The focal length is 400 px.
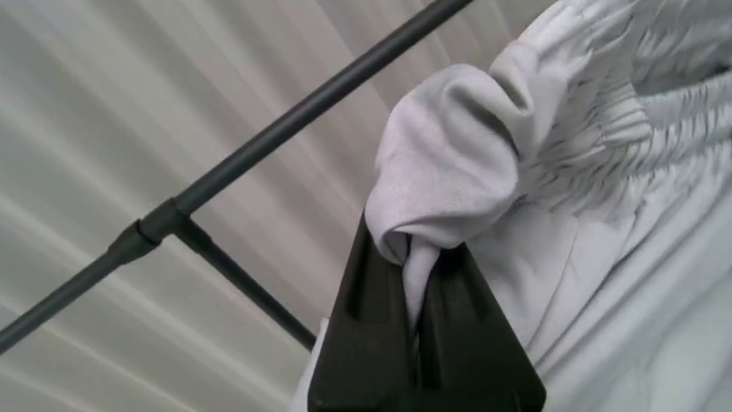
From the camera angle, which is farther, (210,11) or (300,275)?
(300,275)

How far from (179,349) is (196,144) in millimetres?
648

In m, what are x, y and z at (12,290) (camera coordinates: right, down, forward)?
(-0.877, 0.210, 0.975)

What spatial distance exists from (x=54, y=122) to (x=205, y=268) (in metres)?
0.49

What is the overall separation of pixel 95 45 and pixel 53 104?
0.16 metres

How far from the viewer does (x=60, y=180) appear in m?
0.91

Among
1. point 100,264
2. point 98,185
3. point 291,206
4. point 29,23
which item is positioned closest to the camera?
point 100,264

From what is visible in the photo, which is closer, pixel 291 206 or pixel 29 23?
pixel 29 23

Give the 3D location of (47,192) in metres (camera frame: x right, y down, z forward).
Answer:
(-0.744, -0.031, 0.916)

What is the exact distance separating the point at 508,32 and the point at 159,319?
1264 mm

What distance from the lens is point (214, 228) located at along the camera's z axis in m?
1.08

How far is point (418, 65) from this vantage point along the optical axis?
1.06 metres

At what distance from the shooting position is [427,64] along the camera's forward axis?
1.06 m

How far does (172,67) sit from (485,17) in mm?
797

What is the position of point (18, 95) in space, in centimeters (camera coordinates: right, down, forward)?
(-72.7, -23.1, 82.4)

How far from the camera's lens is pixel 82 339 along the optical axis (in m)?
1.08

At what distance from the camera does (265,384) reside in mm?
1368

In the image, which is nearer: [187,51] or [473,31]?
[187,51]

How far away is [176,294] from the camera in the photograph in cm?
111.9

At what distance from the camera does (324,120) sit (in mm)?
1045

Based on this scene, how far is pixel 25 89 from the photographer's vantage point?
2.702 feet

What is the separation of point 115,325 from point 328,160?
0.76m

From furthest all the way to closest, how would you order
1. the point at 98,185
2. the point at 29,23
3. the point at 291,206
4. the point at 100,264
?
the point at 291,206, the point at 98,185, the point at 29,23, the point at 100,264
